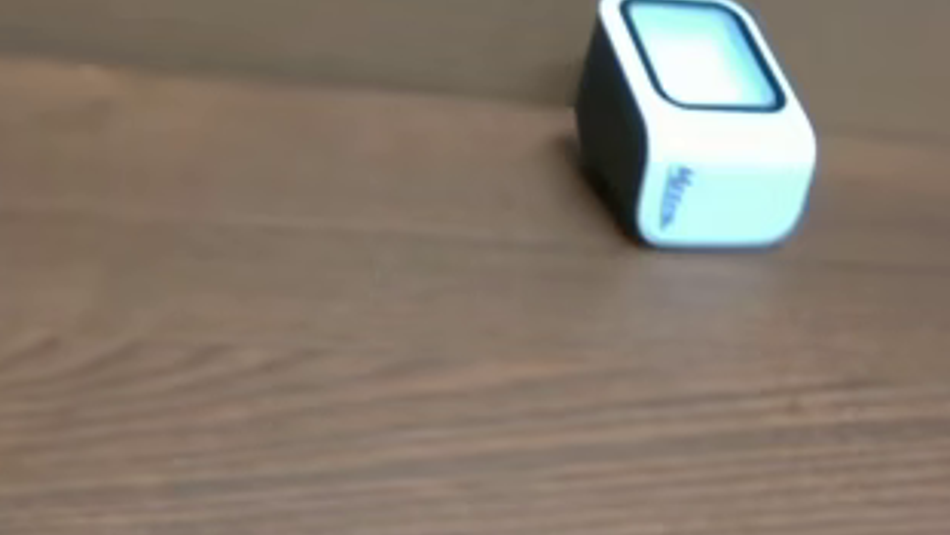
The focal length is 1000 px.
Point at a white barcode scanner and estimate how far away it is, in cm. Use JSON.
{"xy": [697, 145], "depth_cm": 45.8}
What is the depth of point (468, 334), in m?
0.405
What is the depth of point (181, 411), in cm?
34.5
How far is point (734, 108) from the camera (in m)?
0.472
